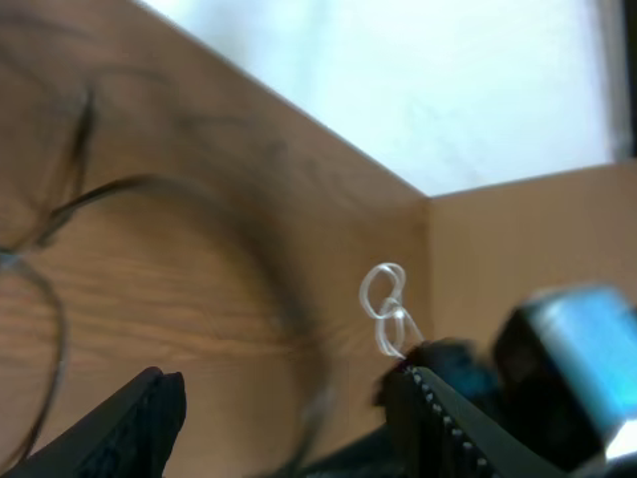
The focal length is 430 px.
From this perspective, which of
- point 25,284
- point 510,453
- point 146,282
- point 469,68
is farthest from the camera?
point 469,68

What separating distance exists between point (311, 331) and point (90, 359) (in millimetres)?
314

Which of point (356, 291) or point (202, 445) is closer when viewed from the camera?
point (202, 445)

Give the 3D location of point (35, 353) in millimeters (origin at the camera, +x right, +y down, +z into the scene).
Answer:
(-214, 87, 309)

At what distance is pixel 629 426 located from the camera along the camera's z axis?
0.328 ft

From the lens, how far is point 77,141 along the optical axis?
356 millimetres

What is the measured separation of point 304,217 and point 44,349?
377 mm

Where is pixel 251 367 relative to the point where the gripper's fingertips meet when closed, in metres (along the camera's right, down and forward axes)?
(-0.071, 0.115, 0.401)

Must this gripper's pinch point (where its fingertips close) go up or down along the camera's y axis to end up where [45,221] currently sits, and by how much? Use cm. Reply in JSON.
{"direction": "up", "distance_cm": 4.8}

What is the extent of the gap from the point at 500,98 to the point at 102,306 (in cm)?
57.1

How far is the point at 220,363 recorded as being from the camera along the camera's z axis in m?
0.46

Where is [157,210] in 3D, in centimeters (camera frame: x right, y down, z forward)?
(-15.9, -2.8, 41.5)

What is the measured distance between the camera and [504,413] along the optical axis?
0.509 ft

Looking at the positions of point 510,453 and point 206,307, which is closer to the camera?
point 510,453

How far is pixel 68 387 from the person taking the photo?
32.6 centimetres

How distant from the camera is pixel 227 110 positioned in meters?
0.51

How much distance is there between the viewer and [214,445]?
1.440ft

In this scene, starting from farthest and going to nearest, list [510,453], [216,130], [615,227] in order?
1. [615,227]
2. [216,130]
3. [510,453]

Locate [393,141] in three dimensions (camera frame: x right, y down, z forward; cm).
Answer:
(12.7, -16.8, 75.2)

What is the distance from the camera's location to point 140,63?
0.42 m

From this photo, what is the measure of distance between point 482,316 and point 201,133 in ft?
2.30

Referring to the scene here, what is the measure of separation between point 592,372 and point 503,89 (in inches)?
22.52

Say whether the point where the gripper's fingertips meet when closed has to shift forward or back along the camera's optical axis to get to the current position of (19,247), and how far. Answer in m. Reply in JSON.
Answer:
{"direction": "forward", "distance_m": 0.214}

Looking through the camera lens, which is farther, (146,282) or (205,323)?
(205,323)

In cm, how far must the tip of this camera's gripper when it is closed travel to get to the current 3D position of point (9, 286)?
30.1

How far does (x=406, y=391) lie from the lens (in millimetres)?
82

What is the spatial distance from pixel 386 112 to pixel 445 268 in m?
0.45
